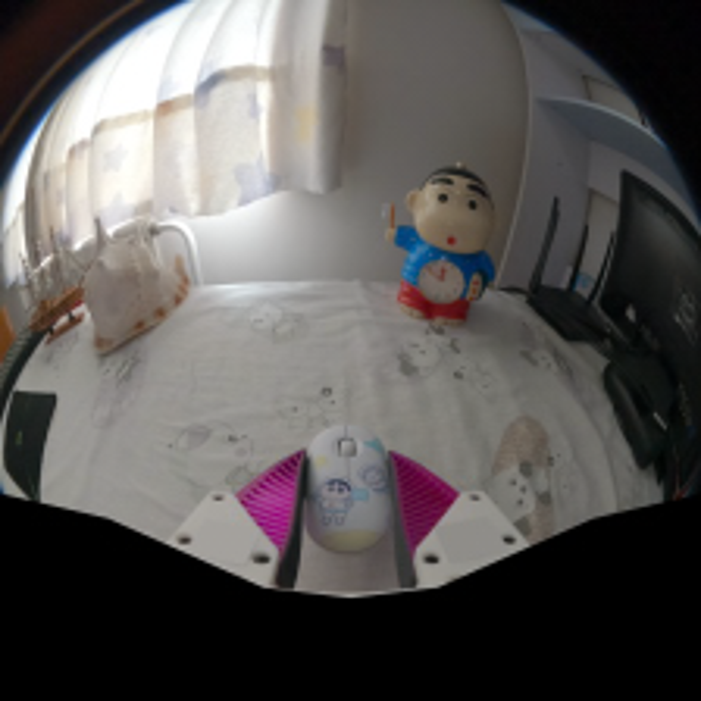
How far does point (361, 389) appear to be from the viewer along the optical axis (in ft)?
0.944

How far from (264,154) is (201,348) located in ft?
1.388

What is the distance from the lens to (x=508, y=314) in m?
0.435

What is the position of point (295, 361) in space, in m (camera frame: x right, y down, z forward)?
(-0.064, 0.014, 0.312)

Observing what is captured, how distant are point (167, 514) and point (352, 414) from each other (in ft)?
0.671

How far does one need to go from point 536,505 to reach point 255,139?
704 millimetres

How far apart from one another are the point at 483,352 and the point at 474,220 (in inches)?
6.96

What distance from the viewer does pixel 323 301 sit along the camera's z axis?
41.0cm

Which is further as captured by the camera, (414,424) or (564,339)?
(564,339)

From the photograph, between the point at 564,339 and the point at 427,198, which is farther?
the point at 564,339

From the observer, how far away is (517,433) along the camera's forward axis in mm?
250

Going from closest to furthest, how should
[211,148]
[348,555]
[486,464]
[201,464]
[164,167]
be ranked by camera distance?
[348,555] → [201,464] → [486,464] → [211,148] → [164,167]

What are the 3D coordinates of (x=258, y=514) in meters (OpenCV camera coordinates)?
(-0.035, 0.063, 0.086)

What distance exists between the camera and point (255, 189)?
465 millimetres

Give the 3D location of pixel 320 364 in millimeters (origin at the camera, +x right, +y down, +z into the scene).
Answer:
(-34, 17, 312)

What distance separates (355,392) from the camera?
28.3cm

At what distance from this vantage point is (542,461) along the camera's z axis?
0.220 meters

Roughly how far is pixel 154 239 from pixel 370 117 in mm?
600

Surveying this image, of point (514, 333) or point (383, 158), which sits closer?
point (514, 333)

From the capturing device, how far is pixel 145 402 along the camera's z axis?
0.240 m

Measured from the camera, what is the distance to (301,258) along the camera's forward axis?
656 millimetres

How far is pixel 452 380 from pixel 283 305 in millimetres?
260

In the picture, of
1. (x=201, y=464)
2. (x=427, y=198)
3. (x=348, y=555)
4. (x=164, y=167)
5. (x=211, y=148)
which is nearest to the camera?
(x=348, y=555)
